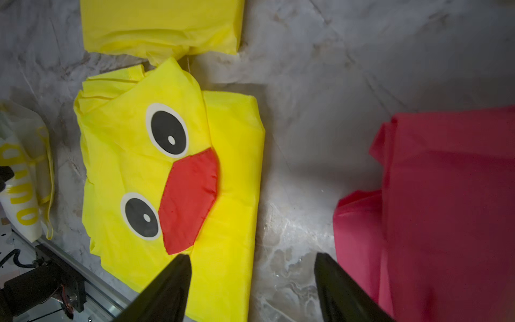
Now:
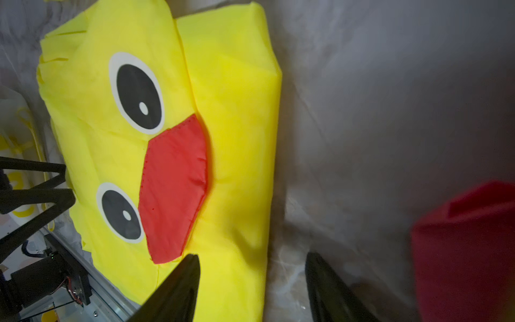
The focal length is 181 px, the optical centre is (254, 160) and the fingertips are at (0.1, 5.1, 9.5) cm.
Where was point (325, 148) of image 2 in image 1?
[289, 171]
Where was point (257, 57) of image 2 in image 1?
[252, 122]
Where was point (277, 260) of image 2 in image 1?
[261, 244]
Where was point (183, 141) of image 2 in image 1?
[201, 164]
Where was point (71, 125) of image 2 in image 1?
[105, 147]
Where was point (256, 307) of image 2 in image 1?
[247, 280]
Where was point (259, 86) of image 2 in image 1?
[253, 137]
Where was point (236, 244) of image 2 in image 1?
[234, 234]
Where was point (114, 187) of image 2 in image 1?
[138, 196]
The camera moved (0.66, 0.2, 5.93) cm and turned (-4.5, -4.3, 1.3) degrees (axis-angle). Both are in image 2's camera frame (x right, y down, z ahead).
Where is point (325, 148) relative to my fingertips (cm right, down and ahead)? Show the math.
Same point in image 1: (289, 171)
Lens distortion: small
Corrected for the turn = (289, 171) rotated by (4.5, 4.3, -1.3) degrees = (303, 156)
Parallax in x = 303 − 325 = -22 px
Pixels from centre = 303 − 254 = 49 px
Depth = (focal length × move right − pixels from centre × move ahead) ÷ parallax = (181 × 0.66 − 49 × 5.93) ÷ (-22) = (119.46 − 290.57) ÷ (-22) = -171.11 ÷ (-22) = 7.8 cm
Right of the camera = (x − centre x) × depth ÷ focal length = (325 − 254) × 7.8 ÷ 181 = 3.1 cm
Down from the camera = (y − centre y) × depth ÷ focal length = (148 − 160) × 7.8 ÷ 181 = -0.5 cm
From the fingertips = (right, down, depth) − fingertips = (3.1, -0.5, 7.8) − (0.1, 5.1, 9.5) = (3.0, -5.6, -1.7) cm
Between the fingers? no
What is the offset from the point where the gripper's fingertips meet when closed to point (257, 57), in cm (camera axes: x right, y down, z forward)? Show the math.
Same point in image 1: (252, 122)
Lens distortion: small
Corrected for the turn = (252, 122) rotated by (4.5, 4.3, -1.3) degrees = (265, 107)
Parallax in y = 107 − 57 = 50 px
Pixels from centre = 107 − 160 = -53 px
Depth = (focal length × move down − pixels from centre × move ahead) ÷ parallax = (181 × 0.2 − (-53) × 5.93) ÷ 50 = (36.2 − (-314.29)) ÷ 50 = 350.49 ÷ 50 = 7.0 cm
Right of the camera ≈ 0.2 cm
Down from the camera ≈ -3.7 cm
From the fingertips = (right, down, depth) − fingertips = (0.2, -3.7, 7.0) − (0.1, 5.1, 9.5) = (0.1, -8.8, -2.5) cm
Between the fingers? no
